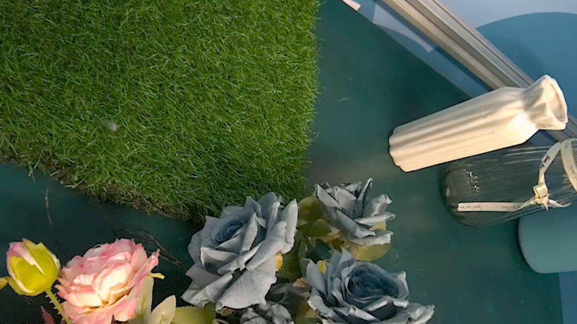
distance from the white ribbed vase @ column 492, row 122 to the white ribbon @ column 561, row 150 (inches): 4.6
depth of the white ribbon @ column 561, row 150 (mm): 465
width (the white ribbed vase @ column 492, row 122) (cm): 5.6
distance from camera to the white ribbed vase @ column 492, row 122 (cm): 42.2
